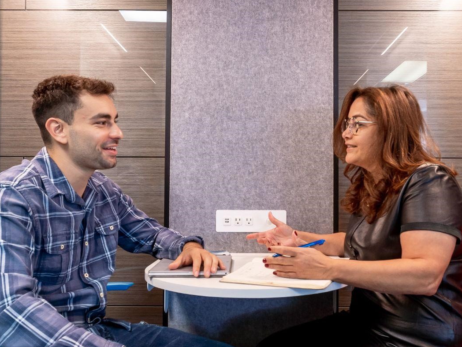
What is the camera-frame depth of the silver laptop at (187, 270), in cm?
141.5
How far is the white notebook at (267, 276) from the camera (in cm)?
124.5
